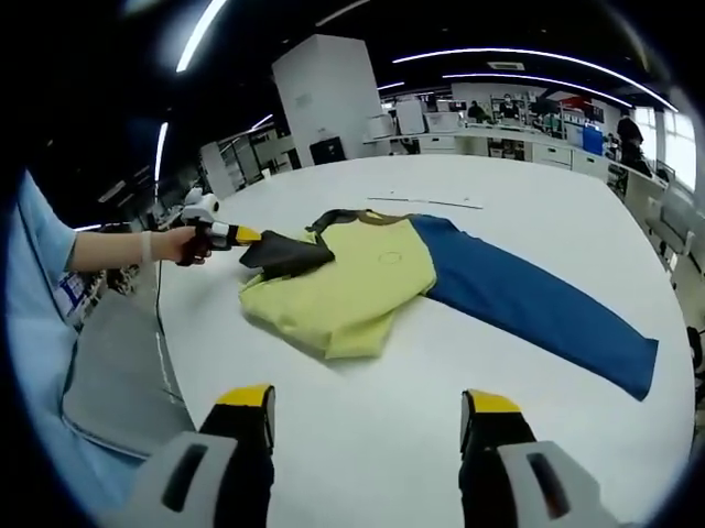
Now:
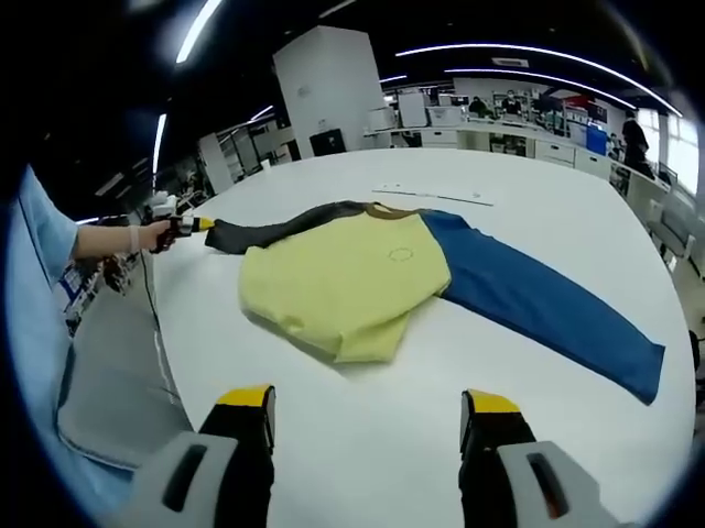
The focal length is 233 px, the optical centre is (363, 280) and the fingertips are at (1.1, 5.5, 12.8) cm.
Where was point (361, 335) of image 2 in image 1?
[349, 332]
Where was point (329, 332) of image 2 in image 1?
[320, 330]
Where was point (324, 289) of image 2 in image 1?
[317, 292]
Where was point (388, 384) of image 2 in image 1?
[377, 379]
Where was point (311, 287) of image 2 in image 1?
[304, 290]
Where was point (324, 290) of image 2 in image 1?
[316, 293]
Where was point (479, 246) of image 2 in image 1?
[466, 248]
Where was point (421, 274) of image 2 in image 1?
[408, 275]
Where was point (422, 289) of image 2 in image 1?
[408, 289]
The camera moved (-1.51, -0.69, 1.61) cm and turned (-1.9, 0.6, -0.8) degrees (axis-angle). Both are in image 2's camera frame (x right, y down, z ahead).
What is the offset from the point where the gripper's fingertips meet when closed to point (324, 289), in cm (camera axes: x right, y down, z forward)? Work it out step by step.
In image 1: (317, 292)
Lens distortion: small
Without the rotation = (317, 292) rotated by (1.9, -0.6, 0.8) degrees = (314, 284)
Parallax in x = 314 - 324 = -10 px
Pixels from centre = 314 - 363 = -49 px
Depth = (focal length × move right - pixels from centre × move ahead) / parallax = (233 × (-1.51) - (-49) × 1.61) / (-10) = (-351.83 - (-78.89)) / (-10) = -272.94 / (-10) = 27.3 cm
Right of the camera = (x - centre x) × depth / focal length = (324 - 363) × 27.3 / 233 = -4.6 cm
Down from the camera = (y - centre y) × depth / focal length = (289 - 280) × 27.3 / 233 = 1.1 cm
From the fingertips = (right, down, depth) - fingertips = (-4.6, 1.1, 27.3) - (1.1, 5.5, 12.8) = (-5.7, -4.4, 14.5) cm
Between the fingers? no
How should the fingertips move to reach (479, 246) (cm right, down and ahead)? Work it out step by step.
In image 1: (466, 248)
Lens distortion: too large to triangulate
Depth by eye ≈ 29.0 cm
Right of the camera ≈ 15.9 cm
Down from the camera ≈ -4.6 cm
From the fingertips = (right, down, depth) - fingertips = (15.9, -4.6, 29.0) - (1.1, 5.5, 12.8) = (14.8, -10.1, 16.2) cm
Between the fingers? no
